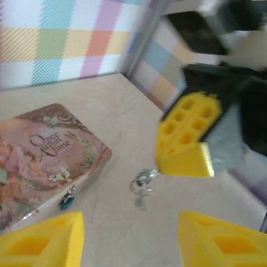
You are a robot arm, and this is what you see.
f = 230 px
### What is the separation between the fingertips and the pink picture tin at (18, 160)?
A. 154 millimeters
B. 71 millimeters
C. 334 millimeters
D. 721 millimeters
C

### What is the separation between the fingertips and the tiny teal padlock at (67, 200)?
A. 124 millimeters
B. 75 millimeters
C. 205 millimeters
D. 339 millimeters
D

